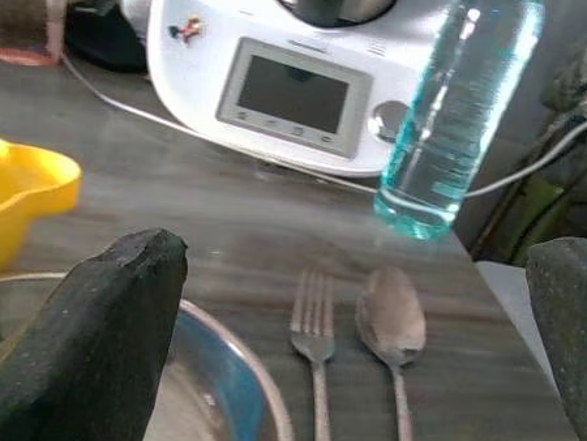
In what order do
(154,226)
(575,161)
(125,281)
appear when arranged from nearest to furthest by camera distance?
1. (125,281)
2. (154,226)
3. (575,161)

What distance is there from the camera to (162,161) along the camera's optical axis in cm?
42.5

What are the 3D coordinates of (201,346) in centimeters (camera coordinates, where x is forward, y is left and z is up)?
(21.7, 3.8, -5.1)

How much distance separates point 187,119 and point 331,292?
213 mm

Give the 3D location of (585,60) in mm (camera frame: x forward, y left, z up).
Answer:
(611, -345, 189)

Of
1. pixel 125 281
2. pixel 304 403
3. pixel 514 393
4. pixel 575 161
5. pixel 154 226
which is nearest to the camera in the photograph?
pixel 125 281

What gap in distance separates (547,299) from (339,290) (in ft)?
0.776

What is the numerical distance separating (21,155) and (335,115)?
274 mm

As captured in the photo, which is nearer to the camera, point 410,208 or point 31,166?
point 31,166

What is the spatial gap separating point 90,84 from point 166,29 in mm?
116

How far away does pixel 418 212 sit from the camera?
1.404ft

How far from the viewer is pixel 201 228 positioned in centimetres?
34.9

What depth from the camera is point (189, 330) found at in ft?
0.720

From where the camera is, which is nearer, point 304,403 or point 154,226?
point 304,403

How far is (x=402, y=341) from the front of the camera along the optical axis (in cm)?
28.2

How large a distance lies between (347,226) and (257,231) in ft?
0.271

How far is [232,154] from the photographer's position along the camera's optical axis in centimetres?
47.3

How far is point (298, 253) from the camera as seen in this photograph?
13.93 inches

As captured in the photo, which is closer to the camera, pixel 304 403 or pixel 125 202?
pixel 304 403

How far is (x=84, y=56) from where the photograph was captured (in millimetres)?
583

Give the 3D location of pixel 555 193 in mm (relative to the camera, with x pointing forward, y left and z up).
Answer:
(674, -340, 35)

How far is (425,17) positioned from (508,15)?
0.560 feet

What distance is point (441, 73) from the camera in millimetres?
379
